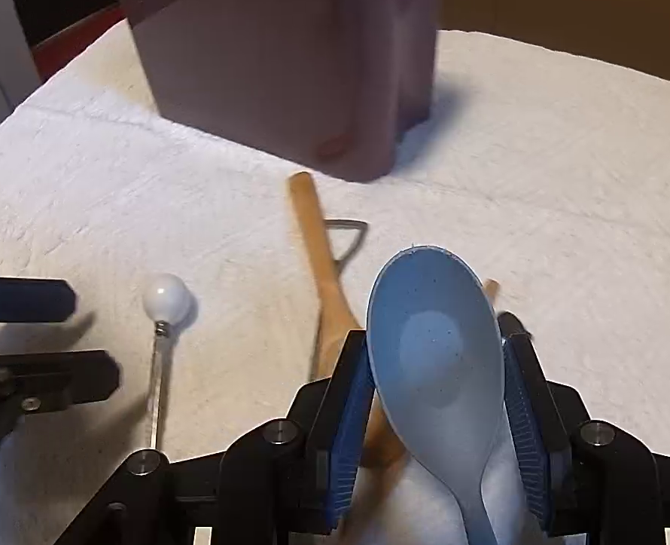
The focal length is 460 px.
Quick one: how much further out is the spot at 278,142 than the spot at 286,445? In centimeters, please. Digits only.
Answer:
15.9
Quick one: how much further out is the spot at 336,105 than the spot at 196,465? In centimeters, please. Digits only.
Answer:
11.6
Quick one: how much further out is the spot at 239,266 than the spot at 138,412? In centimeters, please. Digits only.
Answer:
3.6
Please report the distance between the lens and the spot at 188,374. In centimeters, please. Digits only.
Answer:
18.2
In three-dimensional space, how far apart are the spot at 286,445 and the spot at 239,266? In centimeters, please. Digits only.
Answer:
13.7
Measure how far the spot at 336,105 and the spot at 278,142 are from each other. In centimeters, please. Digits only.
Answer:
5.1
